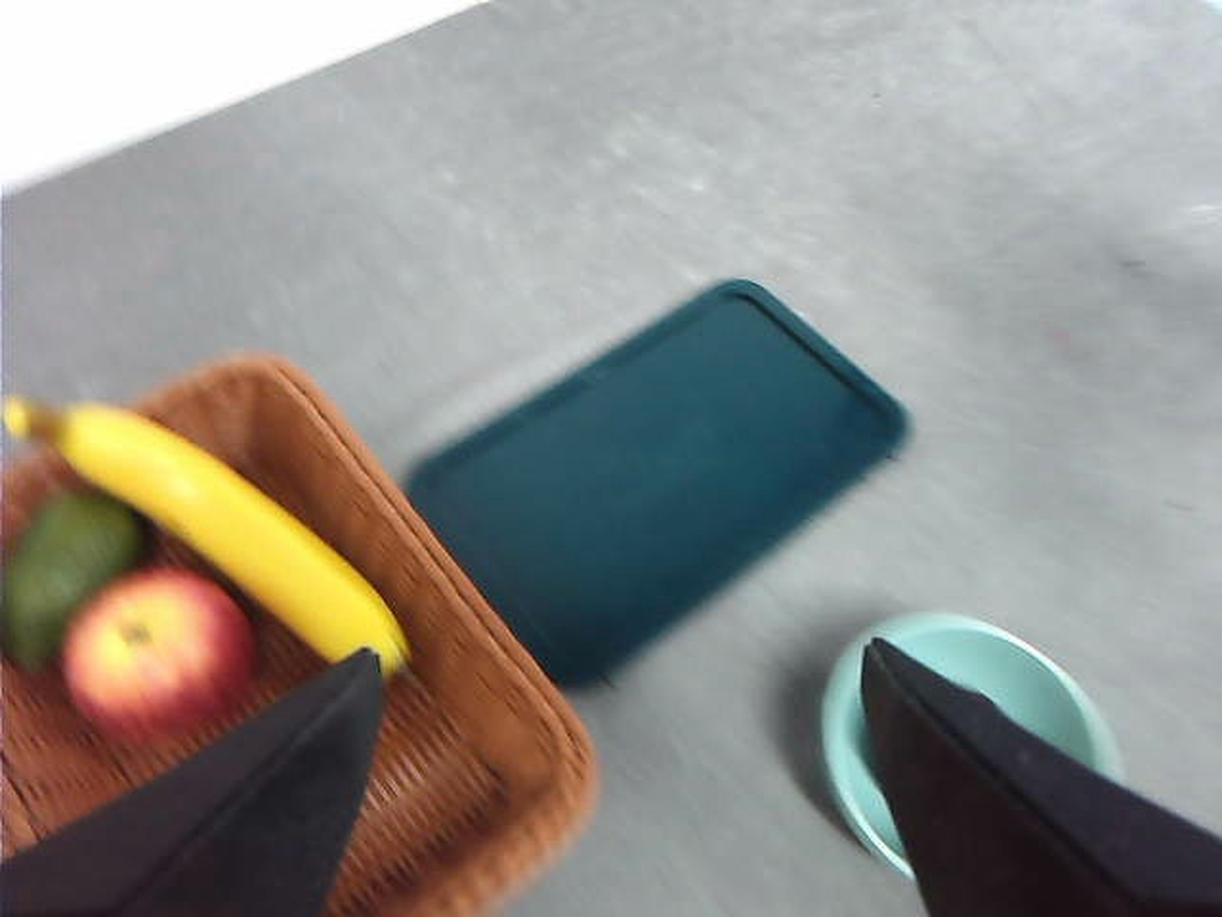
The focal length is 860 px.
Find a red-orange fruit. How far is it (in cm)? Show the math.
Pixel: (157, 648)
Edge pixels: (128, 576), (185, 725)
Size in pixels = √((185 − 128)² + (725 − 576)²) = 160 px
Actual size ≈ 6.6 cm
Depth = focal length × actual size ÷ size in pixels = 860 × 6.6 ÷ 160 = 35.5 cm
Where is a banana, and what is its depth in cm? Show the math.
Pixel: (230, 526)
Edge pixels: (193, 550), (243, 480)
Size in pixels = √((243 − 193)² + (550 − 480)²) = 86 px
Actual size ≈ 4.1 cm
Depth = focal length × actual size ÷ size in pixels = 860 × 4.1 ÷ 86 = 41.0 cm
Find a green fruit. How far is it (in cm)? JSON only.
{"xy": [63, 566], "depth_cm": 37.8}
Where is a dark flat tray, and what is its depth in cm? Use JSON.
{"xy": [659, 467], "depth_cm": 49.5}
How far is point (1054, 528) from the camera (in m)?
0.493
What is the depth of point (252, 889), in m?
0.089
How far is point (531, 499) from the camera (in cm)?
47.7
